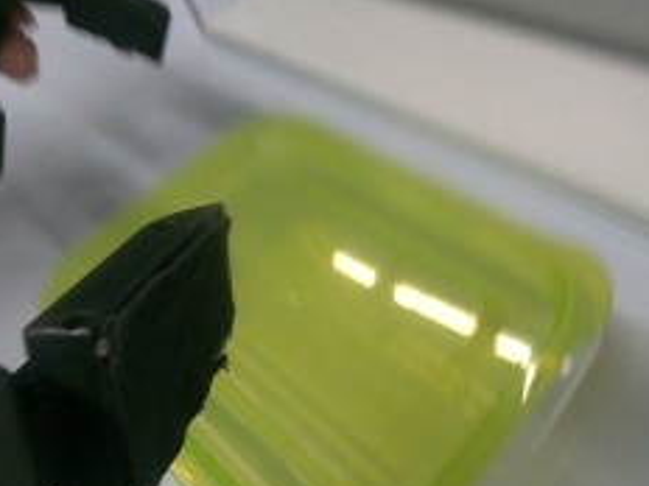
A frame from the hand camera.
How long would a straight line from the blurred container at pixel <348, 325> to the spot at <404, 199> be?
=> My estimate is 6 centimetres.
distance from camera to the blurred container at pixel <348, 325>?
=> Approximately 23 centimetres.
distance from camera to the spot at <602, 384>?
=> 19 centimetres or so.
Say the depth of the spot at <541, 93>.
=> 26 centimetres, roughly.
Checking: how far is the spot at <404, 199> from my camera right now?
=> It's 26 centimetres away.
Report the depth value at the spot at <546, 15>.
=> Roughly 30 centimetres from the viewpoint.
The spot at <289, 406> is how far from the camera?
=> The spot at <289, 406> sits about 22 centimetres away.
